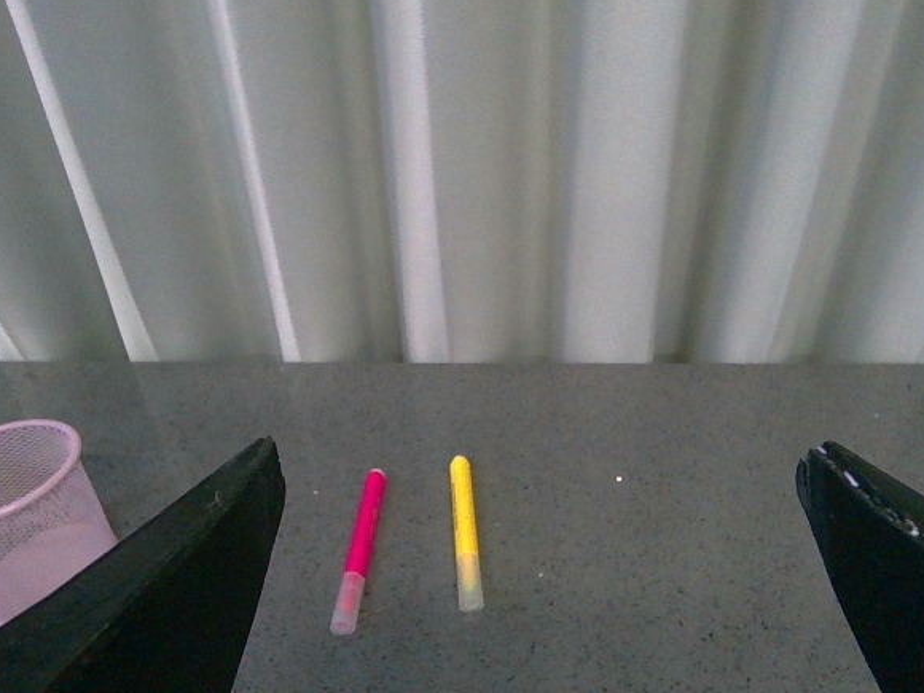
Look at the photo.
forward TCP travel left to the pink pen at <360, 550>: 22.0 cm
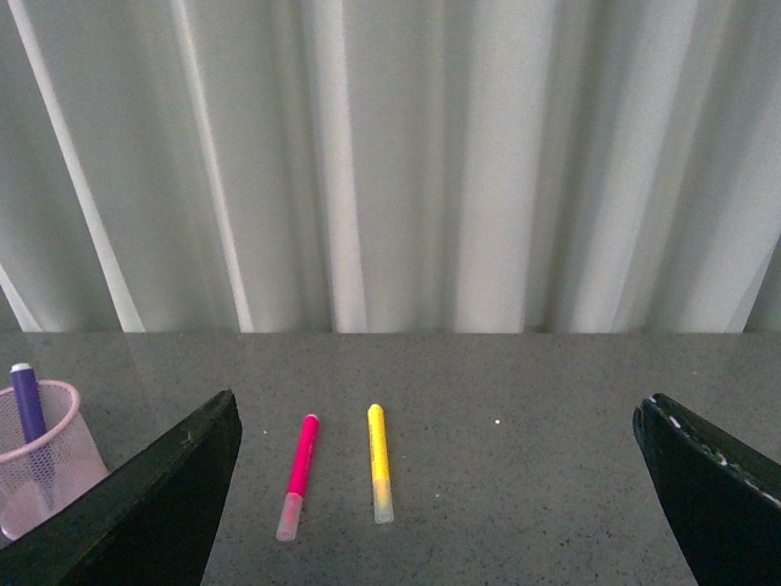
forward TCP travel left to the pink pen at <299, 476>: 22.0 cm
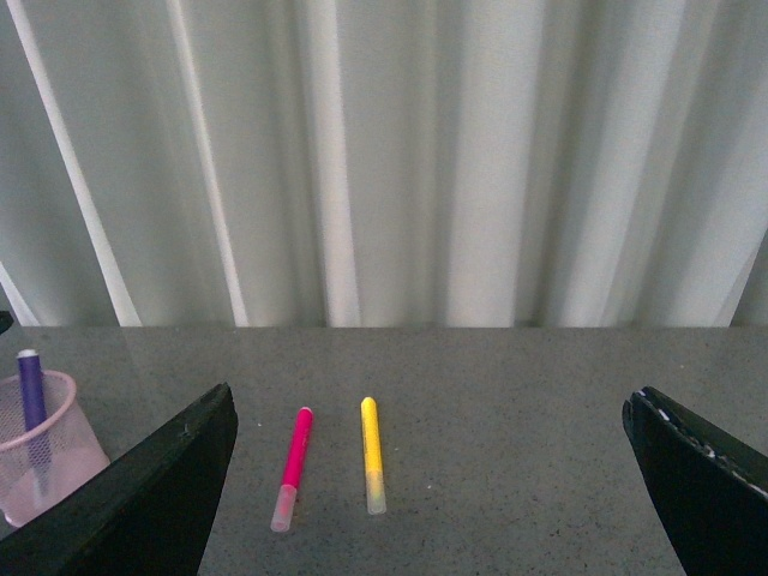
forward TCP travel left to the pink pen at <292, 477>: 21.0 cm
